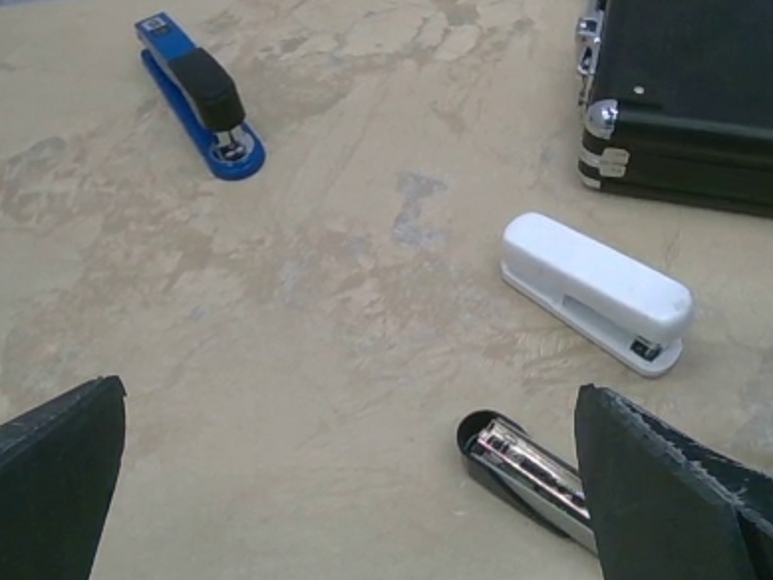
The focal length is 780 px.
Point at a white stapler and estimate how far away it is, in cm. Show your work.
Pixel: (624, 304)
Edge pixels: (503, 249), (679, 337)
Apparent span = √((679 − 503)² + (337 − 249)²) = 197 px
Actual span ≈ 10.1 cm
Depth = focal length × actual span / apparent span = 780 × 10.1 / 197 = 40.0 cm
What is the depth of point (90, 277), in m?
0.460
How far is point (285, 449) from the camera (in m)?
0.388
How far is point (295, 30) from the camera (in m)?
0.576
